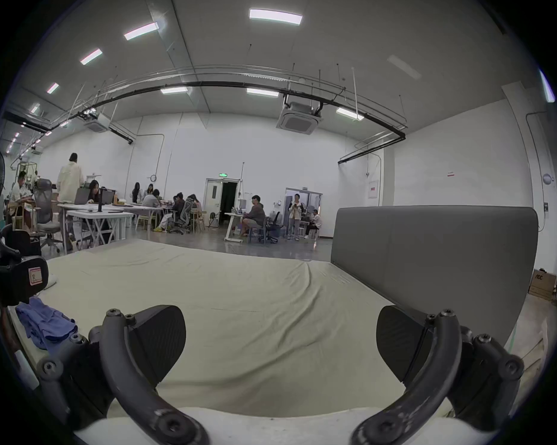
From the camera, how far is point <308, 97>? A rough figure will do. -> about 314 cm
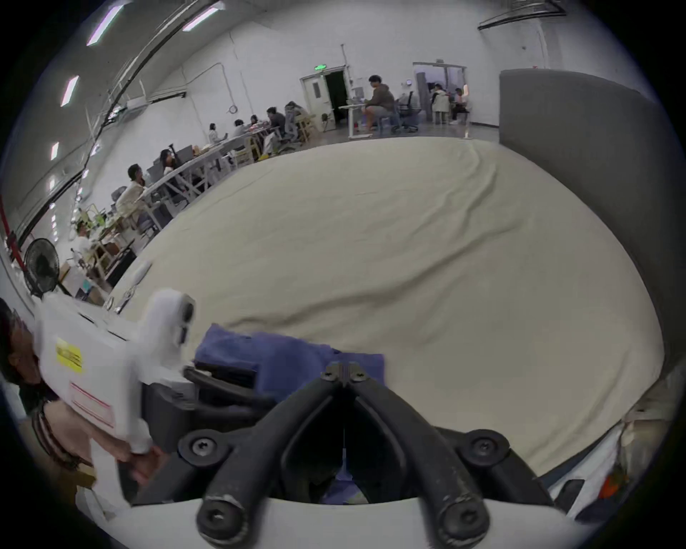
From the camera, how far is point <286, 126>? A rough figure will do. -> about 359 cm
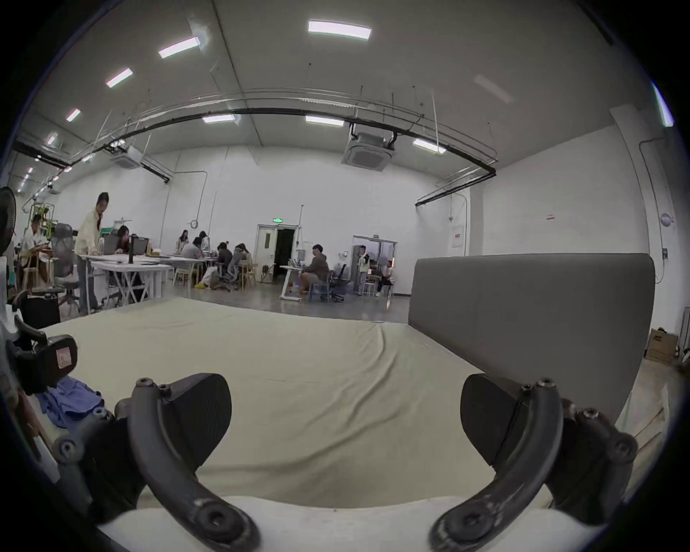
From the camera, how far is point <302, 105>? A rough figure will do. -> about 423 cm
